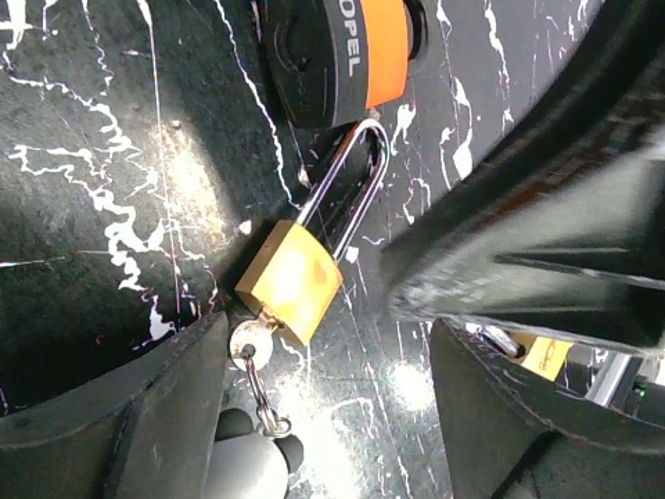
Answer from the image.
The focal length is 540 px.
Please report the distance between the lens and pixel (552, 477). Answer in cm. 6.8 cm
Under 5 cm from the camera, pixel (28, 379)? No
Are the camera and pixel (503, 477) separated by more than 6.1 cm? Yes
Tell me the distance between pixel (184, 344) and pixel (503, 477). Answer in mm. 68 mm
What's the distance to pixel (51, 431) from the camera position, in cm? 6.8 cm
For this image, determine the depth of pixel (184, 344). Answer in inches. 4.5 in
